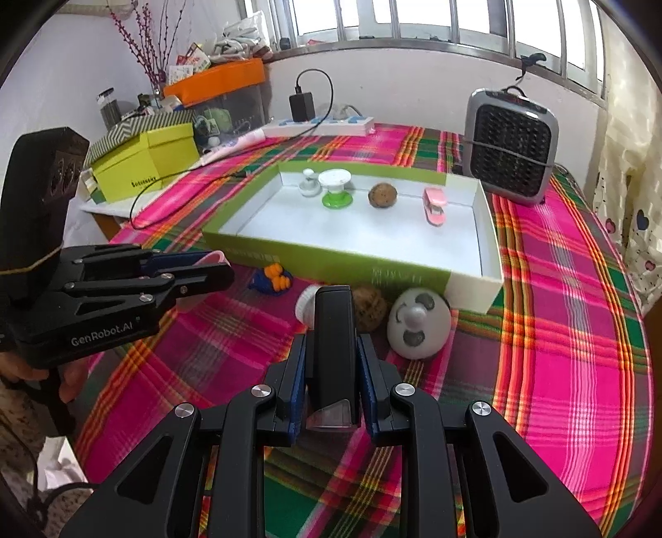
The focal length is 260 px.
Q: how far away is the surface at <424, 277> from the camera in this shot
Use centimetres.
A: 15.2 cm.
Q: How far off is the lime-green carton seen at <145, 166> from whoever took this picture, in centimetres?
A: 37.5 cm.
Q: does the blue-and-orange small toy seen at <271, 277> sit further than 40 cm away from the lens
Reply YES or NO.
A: NO.
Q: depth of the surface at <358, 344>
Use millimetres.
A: 107 mm.
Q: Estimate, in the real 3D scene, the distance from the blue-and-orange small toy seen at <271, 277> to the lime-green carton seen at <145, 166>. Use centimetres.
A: 43.6 cm.
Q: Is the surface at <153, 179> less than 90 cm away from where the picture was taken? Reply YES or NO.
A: YES.
